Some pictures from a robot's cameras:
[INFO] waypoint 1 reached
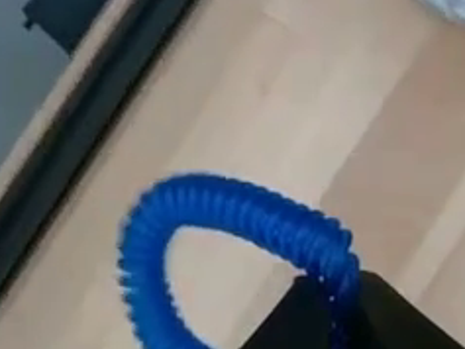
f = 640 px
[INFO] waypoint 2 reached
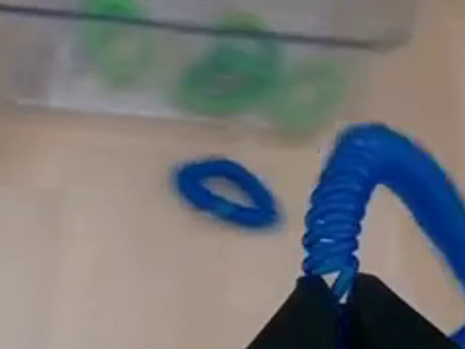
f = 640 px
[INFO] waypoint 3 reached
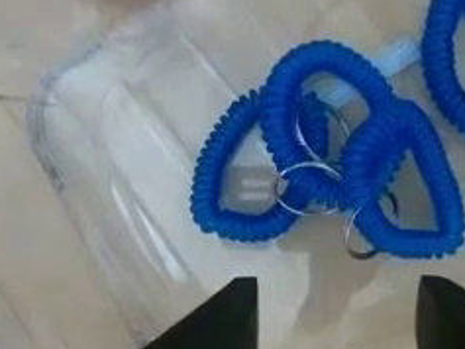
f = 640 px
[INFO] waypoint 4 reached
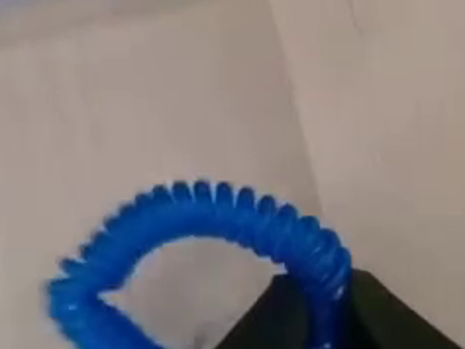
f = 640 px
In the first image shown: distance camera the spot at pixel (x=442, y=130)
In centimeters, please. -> approx. 28.5 centimeters
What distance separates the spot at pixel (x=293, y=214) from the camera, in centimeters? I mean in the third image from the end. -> approx. 36.1 centimeters
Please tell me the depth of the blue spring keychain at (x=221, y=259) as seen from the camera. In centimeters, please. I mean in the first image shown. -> approx. 29.5 centimeters
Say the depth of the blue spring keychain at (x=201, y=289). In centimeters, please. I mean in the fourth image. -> approx. 14.1 centimeters
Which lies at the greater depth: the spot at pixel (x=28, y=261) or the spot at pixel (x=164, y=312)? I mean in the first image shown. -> the spot at pixel (x=28, y=261)
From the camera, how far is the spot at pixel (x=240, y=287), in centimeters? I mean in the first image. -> approx. 29.2 centimeters
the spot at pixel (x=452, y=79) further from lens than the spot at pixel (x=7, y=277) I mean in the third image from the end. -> yes
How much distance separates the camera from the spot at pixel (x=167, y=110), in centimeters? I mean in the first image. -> approx. 30.5 centimeters
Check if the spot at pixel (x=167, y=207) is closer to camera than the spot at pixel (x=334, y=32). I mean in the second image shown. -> yes
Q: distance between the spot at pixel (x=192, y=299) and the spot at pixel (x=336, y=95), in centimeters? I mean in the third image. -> approx. 9.2 centimeters
